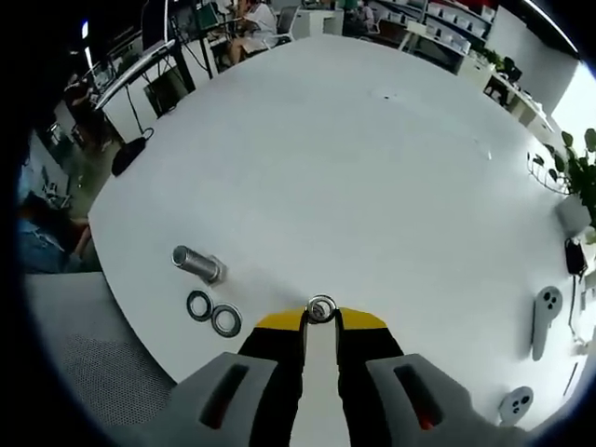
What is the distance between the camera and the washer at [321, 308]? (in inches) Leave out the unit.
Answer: 4.7
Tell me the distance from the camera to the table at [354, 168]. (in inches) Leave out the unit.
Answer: 9.8
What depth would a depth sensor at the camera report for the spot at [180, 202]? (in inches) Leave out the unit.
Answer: 9.0
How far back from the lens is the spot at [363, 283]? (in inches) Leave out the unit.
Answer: 7.4
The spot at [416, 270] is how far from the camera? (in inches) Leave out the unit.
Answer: 7.6
